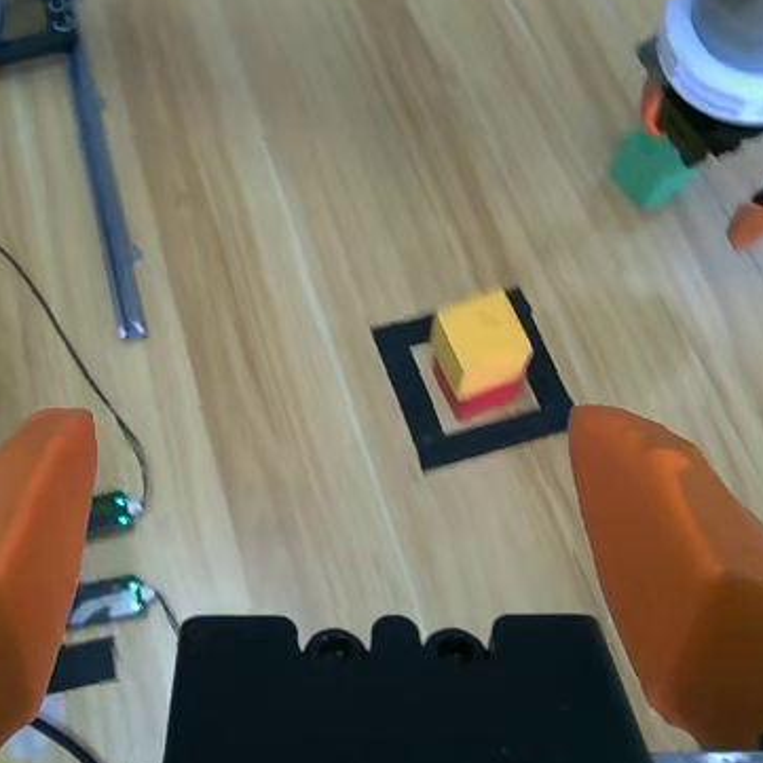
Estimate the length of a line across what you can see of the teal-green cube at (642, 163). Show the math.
Real size ≈ 4.9 cm
Edge pixels: (621, 143), (674, 195)
Size in pixels = √((674 − 621)² + (195 − 143)²) = 74 px
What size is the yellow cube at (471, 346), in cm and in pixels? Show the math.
Real size ≈ 5.3 cm
Edge pixels: (436, 361), (522, 327)
Size in pixels = √((522 − 436)² + (361 − 327)²) = 92 px
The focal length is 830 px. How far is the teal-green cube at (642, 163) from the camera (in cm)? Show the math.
Distance = focal length × real size / size in pixels = 830 × 4.9 / 74 = 55.0 cm
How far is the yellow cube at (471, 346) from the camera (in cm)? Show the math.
Distance = focal length × real size / size in pixels = 830 × 5.3 / 92 = 47.8 cm
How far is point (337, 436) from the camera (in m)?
0.514
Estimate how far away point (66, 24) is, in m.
0.616
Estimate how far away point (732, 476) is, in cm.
49.1
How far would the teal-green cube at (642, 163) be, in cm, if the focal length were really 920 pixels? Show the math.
Distance = focal length × real size / size in pixels = 920 × 4.9 / 74 = 60.9 cm
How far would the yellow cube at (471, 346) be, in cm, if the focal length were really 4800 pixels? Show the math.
Distance = focal length × real size / size in pixels = 4800 × 5.3 / 92 = 276.5 cm
